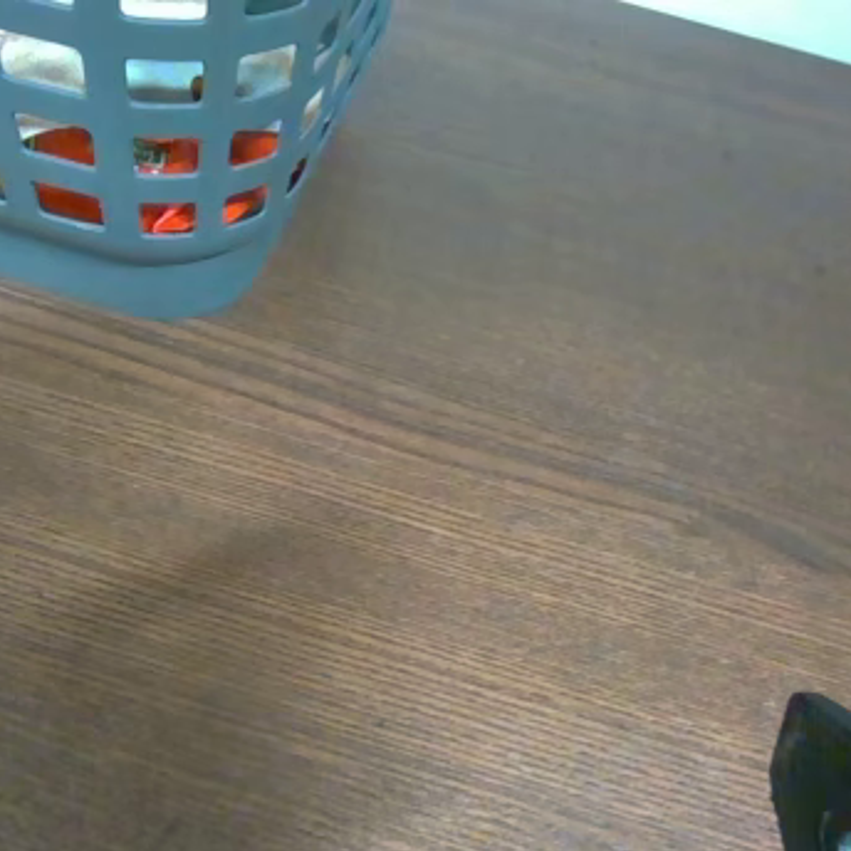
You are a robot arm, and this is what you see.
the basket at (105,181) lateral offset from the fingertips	left: 0.073 metres
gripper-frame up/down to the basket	up: 0.045 metres
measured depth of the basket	0.223 metres
